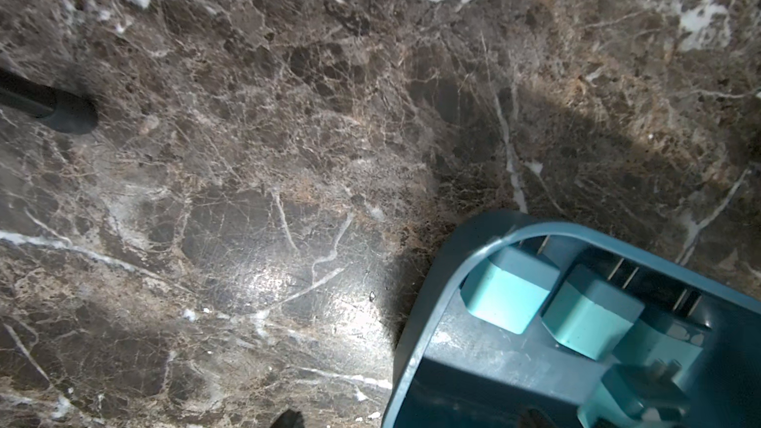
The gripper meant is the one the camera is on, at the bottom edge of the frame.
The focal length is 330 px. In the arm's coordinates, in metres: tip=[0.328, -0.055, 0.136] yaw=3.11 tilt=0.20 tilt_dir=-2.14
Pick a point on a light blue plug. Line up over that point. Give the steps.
Light blue plug: at (507, 287)
Going straight down, the gripper lands at: (387, 265)
Offset right in the image ~ 0.066 m
Offset up in the image ~ -0.004 m
Image right, in the arm's axes = (cos(yaw), sin(yaw)) = (cos(3.11), sin(3.11)) = (-1.000, 0.032)
Image up, in the arm's axes = (-sin(yaw), cos(yaw)) = (-0.032, -1.000)
Move = offset right * image right + offset up * image up = 0.066 * (-1.000, 0.032) + (-0.004) * (-0.032, -1.000) = (-0.066, 0.006) m
New position = tip + move = (0.328, -0.055) + (-0.066, 0.006) = (0.262, -0.049) m
Length of the move = sqrt((-0.066)**2 + 0.006**2) = 0.066 m
Lined up to begin with (within 0.02 m)? 0.066 >= 0.02, so no
